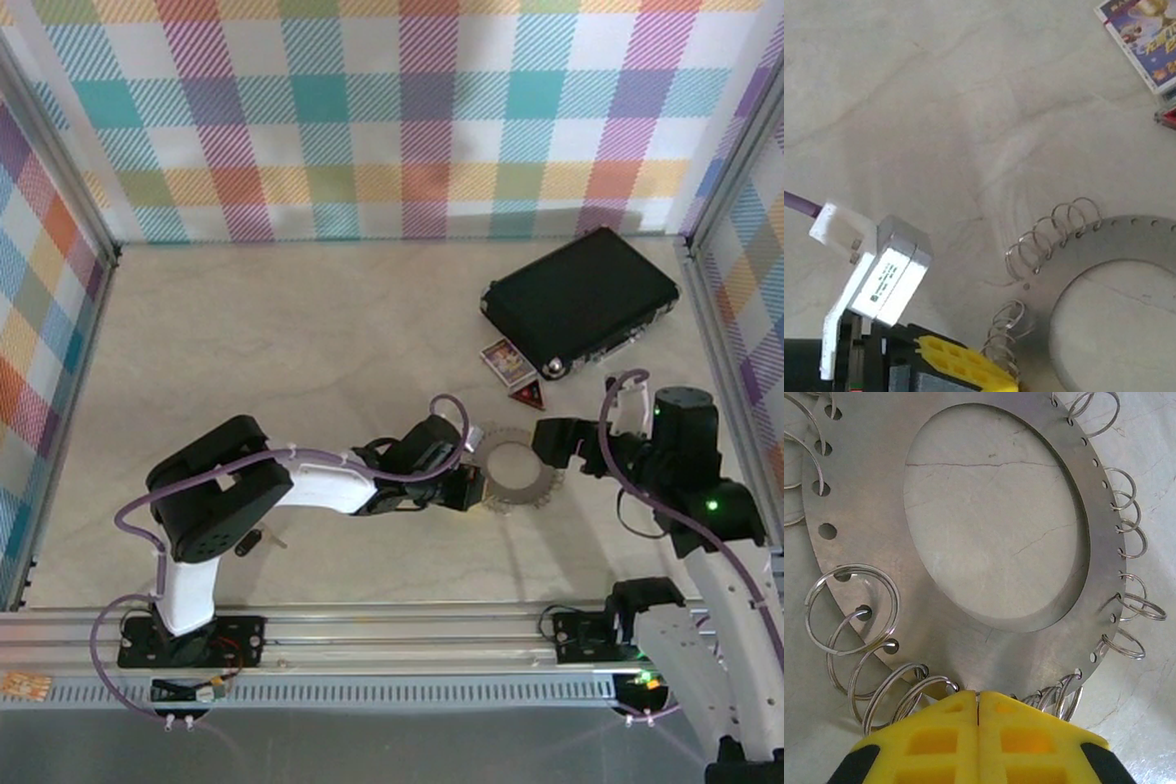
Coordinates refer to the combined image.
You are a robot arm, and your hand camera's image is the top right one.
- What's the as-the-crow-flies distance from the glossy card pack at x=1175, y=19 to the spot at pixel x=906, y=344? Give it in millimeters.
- 248 mm
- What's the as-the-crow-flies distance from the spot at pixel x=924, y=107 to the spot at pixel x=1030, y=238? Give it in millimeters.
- 163 mm
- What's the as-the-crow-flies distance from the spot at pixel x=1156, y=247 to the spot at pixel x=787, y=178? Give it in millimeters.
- 361 mm
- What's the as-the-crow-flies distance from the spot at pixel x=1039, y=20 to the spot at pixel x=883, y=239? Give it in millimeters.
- 250 mm
